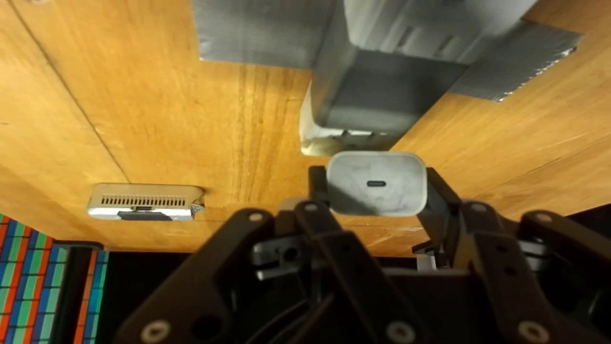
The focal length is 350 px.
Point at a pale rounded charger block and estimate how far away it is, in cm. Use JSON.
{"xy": [376, 179], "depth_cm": 14.7}
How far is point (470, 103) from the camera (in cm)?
18.4
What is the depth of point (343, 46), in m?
0.109
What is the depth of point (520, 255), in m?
0.089
